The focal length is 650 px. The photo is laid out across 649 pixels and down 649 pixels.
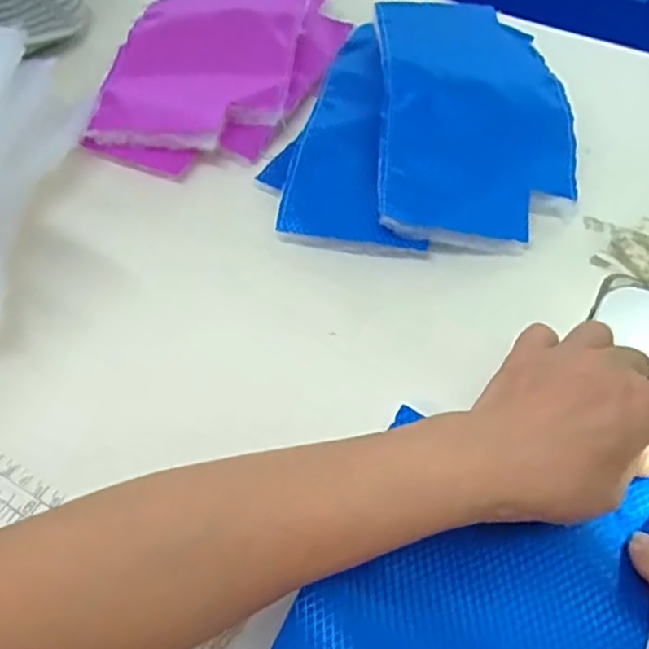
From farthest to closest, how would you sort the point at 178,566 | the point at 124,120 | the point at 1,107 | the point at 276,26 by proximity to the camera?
the point at 276,26 → the point at 124,120 → the point at 1,107 → the point at 178,566

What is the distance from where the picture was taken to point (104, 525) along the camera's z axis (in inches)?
8.35

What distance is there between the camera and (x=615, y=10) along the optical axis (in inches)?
36.12

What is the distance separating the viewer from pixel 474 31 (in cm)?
47.3

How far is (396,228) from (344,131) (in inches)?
3.06

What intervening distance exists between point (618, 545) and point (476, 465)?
94 mm

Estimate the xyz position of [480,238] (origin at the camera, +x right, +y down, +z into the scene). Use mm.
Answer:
(89, -49, 376)

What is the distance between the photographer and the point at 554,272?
14.75 inches

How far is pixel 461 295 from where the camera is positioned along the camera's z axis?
1.206 ft

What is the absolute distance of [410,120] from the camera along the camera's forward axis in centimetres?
39.6

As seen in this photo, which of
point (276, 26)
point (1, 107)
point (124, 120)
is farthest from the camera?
point (276, 26)

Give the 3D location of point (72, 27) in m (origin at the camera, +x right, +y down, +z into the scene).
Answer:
(-0.199, -0.236, 0.510)

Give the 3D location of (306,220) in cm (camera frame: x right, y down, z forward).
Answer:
(-1.1, -6.2, 38.4)

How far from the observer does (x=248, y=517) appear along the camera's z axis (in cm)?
21.8

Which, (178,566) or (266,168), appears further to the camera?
(266,168)

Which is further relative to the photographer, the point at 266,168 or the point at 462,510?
the point at 266,168

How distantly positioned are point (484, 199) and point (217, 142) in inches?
6.79

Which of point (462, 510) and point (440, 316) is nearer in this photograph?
point (462, 510)

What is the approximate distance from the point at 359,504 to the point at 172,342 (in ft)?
0.537

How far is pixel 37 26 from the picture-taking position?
0.489 meters

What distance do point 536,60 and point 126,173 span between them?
11.47 inches

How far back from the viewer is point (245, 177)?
420mm

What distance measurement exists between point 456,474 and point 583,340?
4.23 inches
